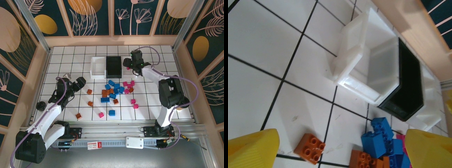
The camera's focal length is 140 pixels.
(1) Along the gripper's pointing direction, how far is the fingertip plane from the white bin @ (x=368, y=66)? Measure in meters. Digits only.
Solution: 0.275
(2) Looking at the image, is the white bin @ (x=368, y=66) situated on the gripper's left or right?
Solution: right
